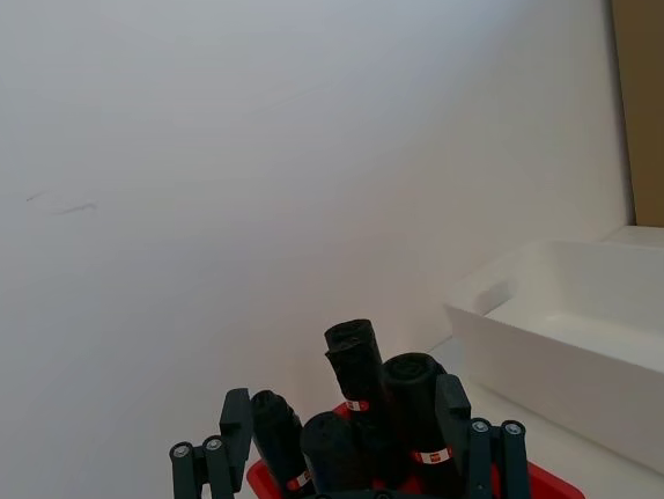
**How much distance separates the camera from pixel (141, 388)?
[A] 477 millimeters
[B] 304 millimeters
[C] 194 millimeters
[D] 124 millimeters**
[A] 477 millimeters

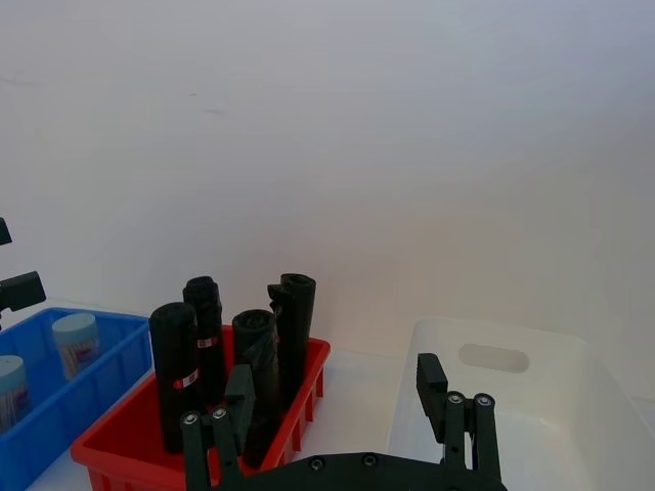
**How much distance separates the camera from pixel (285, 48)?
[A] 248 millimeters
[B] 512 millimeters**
[B] 512 millimeters

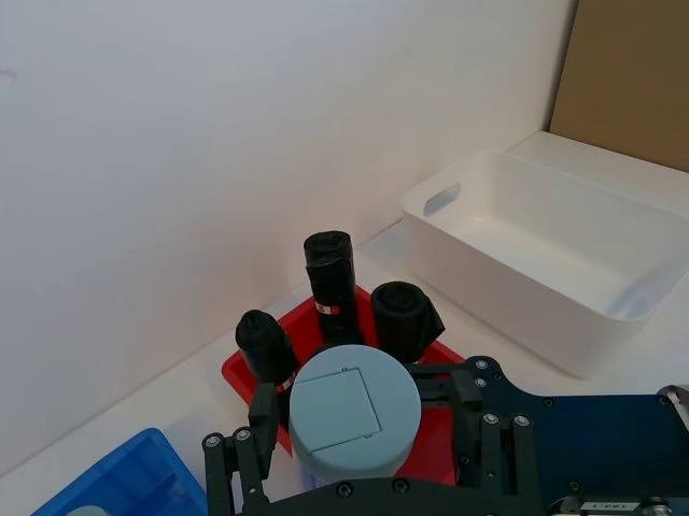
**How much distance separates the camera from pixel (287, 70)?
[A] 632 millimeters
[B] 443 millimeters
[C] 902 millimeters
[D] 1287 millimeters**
[B] 443 millimeters

